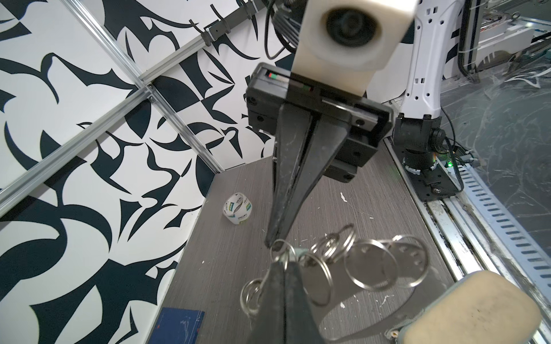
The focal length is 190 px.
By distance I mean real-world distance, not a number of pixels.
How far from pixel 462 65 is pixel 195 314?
100.5cm

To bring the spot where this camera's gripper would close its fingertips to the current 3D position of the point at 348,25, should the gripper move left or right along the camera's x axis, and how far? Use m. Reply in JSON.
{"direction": "right", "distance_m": 0.026}

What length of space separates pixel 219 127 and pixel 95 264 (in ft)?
1.802

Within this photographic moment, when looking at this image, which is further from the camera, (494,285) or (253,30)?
(253,30)

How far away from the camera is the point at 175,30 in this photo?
23.73 inches

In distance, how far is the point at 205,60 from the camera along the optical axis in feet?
2.146

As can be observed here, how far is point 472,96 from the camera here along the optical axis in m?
0.553

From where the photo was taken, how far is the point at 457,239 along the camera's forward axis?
357 millimetres

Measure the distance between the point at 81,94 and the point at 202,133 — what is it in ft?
1.241

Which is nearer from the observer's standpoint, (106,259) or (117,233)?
(106,259)

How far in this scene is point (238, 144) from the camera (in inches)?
34.39

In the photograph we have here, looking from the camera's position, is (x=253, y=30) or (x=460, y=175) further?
(x=253, y=30)

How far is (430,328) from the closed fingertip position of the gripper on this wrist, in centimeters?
31.6

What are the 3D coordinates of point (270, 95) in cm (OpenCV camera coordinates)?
(-0.7, -4.1, 12.1)

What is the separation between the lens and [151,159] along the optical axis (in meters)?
0.682

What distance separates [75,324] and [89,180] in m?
0.307

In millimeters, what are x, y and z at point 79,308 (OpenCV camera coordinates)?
(-462, 307, 438)

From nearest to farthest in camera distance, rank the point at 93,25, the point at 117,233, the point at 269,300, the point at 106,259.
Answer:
the point at 269,300, the point at 106,259, the point at 117,233, the point at 93,25

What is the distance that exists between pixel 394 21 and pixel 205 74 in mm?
738

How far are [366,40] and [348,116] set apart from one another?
50 millimetres

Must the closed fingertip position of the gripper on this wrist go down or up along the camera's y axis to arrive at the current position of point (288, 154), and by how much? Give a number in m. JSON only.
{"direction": "up", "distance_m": 0.057}

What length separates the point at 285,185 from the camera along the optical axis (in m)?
0.113

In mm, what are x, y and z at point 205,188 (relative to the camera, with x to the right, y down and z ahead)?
(-350, 103, 875)

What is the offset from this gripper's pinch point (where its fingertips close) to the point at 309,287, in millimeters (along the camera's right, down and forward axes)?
(14, 5, -1)

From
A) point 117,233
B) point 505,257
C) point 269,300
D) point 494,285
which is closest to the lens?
point 269,300

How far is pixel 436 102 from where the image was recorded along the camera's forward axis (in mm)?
376

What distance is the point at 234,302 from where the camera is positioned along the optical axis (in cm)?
46.2
